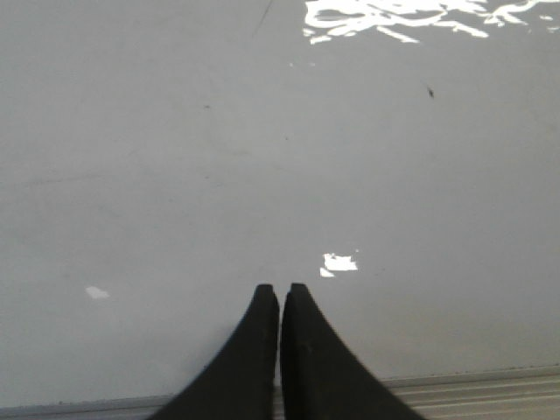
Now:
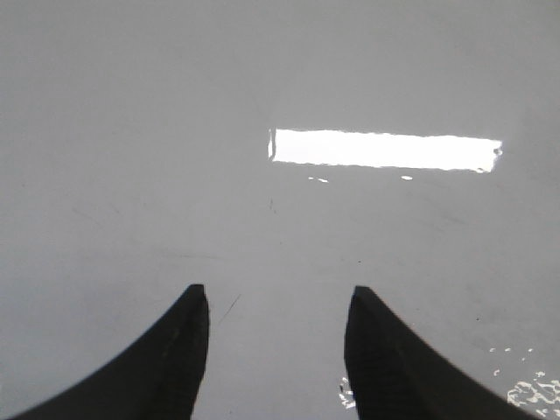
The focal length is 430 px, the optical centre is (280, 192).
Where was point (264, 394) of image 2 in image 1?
[329, 110]
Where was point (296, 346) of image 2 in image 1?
[364, 47]
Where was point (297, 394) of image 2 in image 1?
[373, 105]
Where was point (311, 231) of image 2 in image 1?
out of view
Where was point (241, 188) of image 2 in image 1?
out of view
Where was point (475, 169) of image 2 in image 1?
out of view
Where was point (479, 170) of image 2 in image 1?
out of view
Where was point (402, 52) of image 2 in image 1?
out of view
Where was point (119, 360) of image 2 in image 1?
on the gripper
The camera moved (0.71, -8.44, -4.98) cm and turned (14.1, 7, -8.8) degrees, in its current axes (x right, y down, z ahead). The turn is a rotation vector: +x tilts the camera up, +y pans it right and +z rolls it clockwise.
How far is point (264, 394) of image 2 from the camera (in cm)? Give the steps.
Same point in image 1: (329, 110)
Lens distortion: small
Corrected for the turn = (329, 110) rotated by (-14.1, -7, 8.8) degrees = (280, 221)
Disparity in y = 221 - 394 = -173 px
Pixels from centre = 221 - 192 = 29 px
Depth = (focal length * move down - pixels from centre * move ahead) / disparity = (430 * (-8.44) - 29 * (-4.98)) / (-173) = (-3629.2 - (-144.42)) / (-173) = -3484.78 / (-173) = 20.1 cm
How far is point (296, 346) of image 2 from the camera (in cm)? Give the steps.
Same point in image 1: (364, 47)
Lens distortion: small
Corrected for the turn = (364, 47) rotated by (-14.1, -7, 8.8) degrees = (320, 169)
Disparity in y = 169 - 346 = -177 px
Pixels from centre = 169 - 192 = -23 px
Depth = (focal length * move down - pixels from centre * move ahead) / disparity = (430 * (-8.44) - (-23) * (-4.98)) / (-177) = (-3629.2 - 114.54) / (-177) = -3743.74 / (-177) = 21.2 cm
